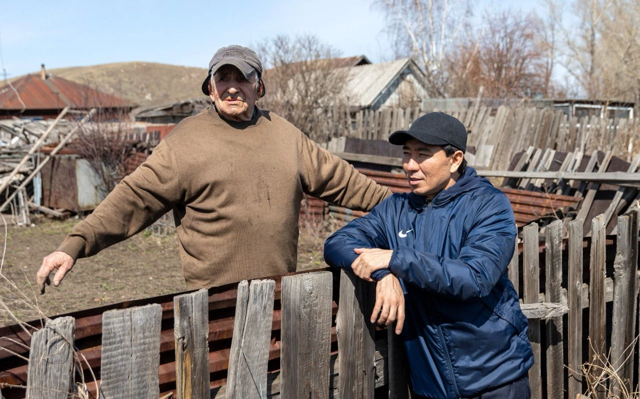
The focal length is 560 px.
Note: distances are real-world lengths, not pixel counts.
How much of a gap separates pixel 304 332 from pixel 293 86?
13715 millimetres

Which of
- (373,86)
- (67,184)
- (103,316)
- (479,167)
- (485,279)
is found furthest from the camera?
(373,86)

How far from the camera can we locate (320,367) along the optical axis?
2.12m

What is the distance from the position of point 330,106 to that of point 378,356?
49.5 feet

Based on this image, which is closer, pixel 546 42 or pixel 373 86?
pixel 373 86

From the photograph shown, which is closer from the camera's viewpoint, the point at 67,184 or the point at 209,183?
the point at 209,183

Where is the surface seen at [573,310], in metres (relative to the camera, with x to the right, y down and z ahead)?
(1.40, 0.61, 3.09)

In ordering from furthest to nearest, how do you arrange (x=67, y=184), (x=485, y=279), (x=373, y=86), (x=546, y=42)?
(x=546, y=42) > (x=373, y=86) > (x=67, y=184) > (x=485, y=279)

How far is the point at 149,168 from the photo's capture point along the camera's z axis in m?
2.57

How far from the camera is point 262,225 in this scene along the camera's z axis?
8.71ft

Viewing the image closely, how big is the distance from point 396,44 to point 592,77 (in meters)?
11.1

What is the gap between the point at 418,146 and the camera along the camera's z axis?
2.20 m

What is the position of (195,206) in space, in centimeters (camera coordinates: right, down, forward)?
(-59, 3, 264)

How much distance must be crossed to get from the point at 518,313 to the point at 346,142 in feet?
27.9

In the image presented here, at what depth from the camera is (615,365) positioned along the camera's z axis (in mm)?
3285

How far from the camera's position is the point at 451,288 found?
1.87 metres

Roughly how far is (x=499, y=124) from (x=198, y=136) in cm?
1078

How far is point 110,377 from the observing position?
167cm

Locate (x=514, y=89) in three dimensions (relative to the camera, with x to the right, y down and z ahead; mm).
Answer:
(10238, -5769, 29359)

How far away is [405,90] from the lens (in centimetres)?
2603

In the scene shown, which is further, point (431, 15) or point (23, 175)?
point (431, 15)

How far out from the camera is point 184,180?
2580mm

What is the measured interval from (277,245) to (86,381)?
113cm
